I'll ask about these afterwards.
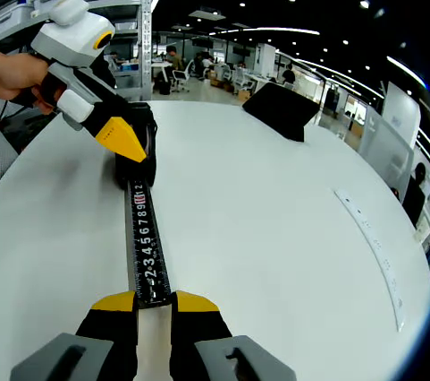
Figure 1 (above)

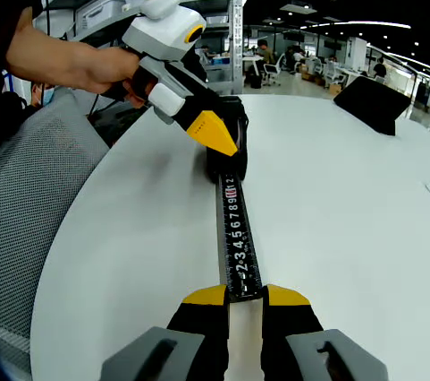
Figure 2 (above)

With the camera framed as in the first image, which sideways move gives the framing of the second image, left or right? left
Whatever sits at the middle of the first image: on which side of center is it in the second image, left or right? right
